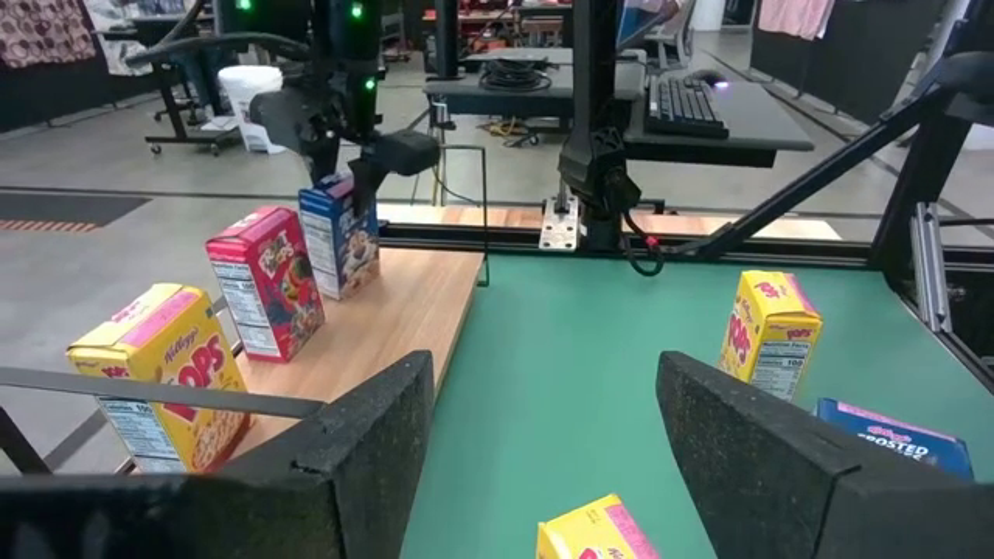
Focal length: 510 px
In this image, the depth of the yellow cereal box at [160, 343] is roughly 0.300m.
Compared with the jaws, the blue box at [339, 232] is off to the left.
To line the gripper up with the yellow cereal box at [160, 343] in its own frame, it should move 0.215m left and 0.081m down.
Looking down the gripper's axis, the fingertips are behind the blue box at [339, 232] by 0.397m.
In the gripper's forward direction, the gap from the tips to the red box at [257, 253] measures 0.293m.
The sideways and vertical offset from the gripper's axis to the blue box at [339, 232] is 0.175m left and 0.068m down.
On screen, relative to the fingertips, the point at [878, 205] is higher.
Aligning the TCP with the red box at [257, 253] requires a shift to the left.
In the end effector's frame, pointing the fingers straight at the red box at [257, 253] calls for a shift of 0.210m left and 0.060m down.
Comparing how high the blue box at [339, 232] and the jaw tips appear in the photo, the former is higher.
